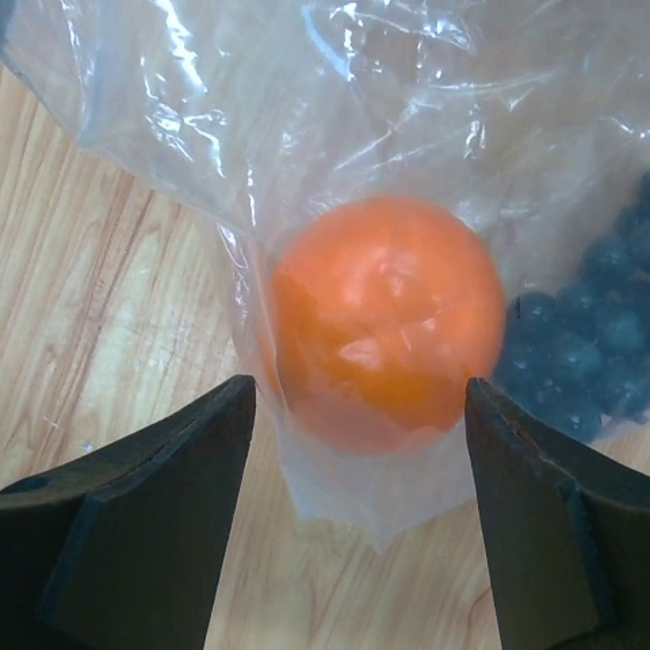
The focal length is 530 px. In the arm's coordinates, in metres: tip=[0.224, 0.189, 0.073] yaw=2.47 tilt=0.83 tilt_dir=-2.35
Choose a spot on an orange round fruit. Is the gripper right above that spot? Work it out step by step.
Orange round fruit: at (386, 298)
Going straight down, the gripper lands at: (355, 384)
Error right in the picture ~ 0.009 m
Error up in the picture ~ 0.027 m
Picture right, in the arm's axes = (cos(yaw), sin(yaw)) = (cos(2.47), sin(2.47)) = (-0.783, 0.622)
Picture up, in the arm's axes = (-sin(yaw), cos(yaw)) = (-0.622, -0.783)
Move = error right * picture right + error up * picture up = 0.009 * (-0.783, 0.622) + 0.027 * (-0.622, -0.783) = (-0.024, -0.016) m
Goal = tip + move = (0.224, 0.189) + (-0.024, -0.016) = (0.200, 0.173) m
Length of the move = sqrt((-0.024)**2 + (-0.016)**2) = 0.029 m
Lined up (within 0.02 m)? 0.029 >= 0.02, so no
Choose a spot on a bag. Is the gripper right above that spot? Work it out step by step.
Bag: at (401, 168)
Going straight down, the gripper lands at: (355, 384)
Error right in the picture ~ 0.022 m
Error up in the picture ~ 0.079 m
Picture right, in the arm's axes = (cos(yaw), sin(yaw)) = (cos(2.47), sin(2.47)) = (-0.783, 0.622)
Picture up, in the arm's axes = (-sin(yaw), cos(yaw)) = (-0.622, -0.783)
Move = error right * picture right + error up * picture up = 0.022 * (-0.783, 0.622) + 0.079 * (-0.622, -0.783) = (-0.066, -0.048) m
Goal = tip + move = (0.224, 0.189) + (-0.066, -0.048) = (0.158, 0.141) m
Length of the move = sqrt((-0.066)**2 + (-0.048)**2) = 0.082 m
Lined up (within 0.02 m)? 0.082 >= 0.02, so no
